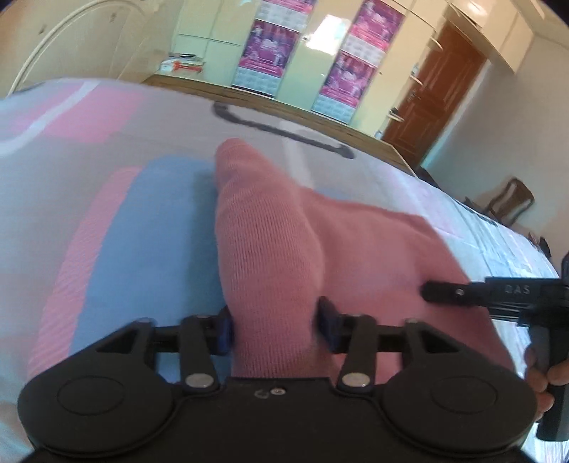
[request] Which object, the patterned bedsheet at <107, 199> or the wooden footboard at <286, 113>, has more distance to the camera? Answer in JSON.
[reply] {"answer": "wooden footboard"}
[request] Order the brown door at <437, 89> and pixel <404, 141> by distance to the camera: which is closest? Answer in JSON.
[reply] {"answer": "brown door at <437, 89>"}
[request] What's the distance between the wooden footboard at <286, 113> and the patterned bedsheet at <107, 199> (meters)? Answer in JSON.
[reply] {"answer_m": 1.619}
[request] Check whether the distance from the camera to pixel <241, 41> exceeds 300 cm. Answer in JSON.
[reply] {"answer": false}
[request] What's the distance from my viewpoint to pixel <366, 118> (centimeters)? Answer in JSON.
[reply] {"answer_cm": 232.0}
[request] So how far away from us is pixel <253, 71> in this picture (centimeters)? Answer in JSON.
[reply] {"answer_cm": 191.7}
